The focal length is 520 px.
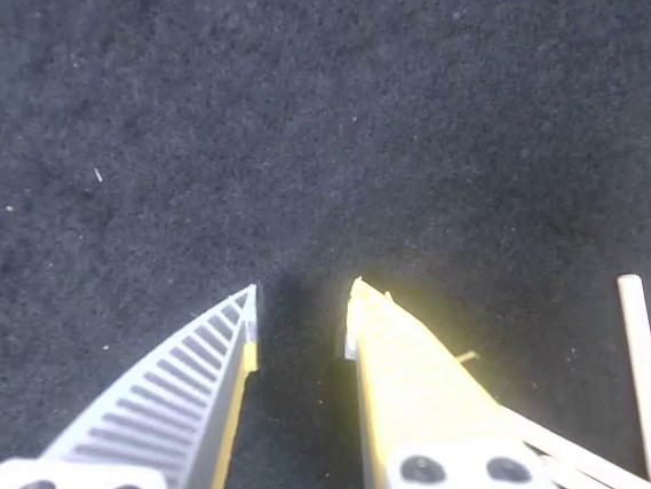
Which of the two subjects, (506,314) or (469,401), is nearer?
(469,401)

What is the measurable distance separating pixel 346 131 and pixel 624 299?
90 mm

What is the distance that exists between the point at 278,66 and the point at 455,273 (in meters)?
0.07

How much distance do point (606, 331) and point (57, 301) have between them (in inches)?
5.67

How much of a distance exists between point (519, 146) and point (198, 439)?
0.353ft

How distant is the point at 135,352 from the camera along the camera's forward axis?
0.13 metres

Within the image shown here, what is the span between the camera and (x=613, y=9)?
0.460ft

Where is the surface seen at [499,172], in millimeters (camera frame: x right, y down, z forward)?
(46, -19, 139)

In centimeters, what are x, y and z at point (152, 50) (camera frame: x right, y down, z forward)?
(-4.2, -4.7, 12.6)

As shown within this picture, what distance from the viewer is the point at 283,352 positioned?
0.14 m

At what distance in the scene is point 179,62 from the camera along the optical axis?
0.417 feet

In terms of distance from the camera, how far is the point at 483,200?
139mm

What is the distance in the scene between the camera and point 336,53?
132 mm

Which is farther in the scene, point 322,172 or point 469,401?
point 322,172

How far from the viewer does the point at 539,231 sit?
14.2 centimetres

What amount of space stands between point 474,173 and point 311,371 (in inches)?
2.65

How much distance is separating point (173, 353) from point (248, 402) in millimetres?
37

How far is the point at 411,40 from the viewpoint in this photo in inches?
5.28

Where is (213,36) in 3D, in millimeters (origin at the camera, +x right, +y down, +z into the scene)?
(-28, -52, 128)

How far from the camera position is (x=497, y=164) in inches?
5.48
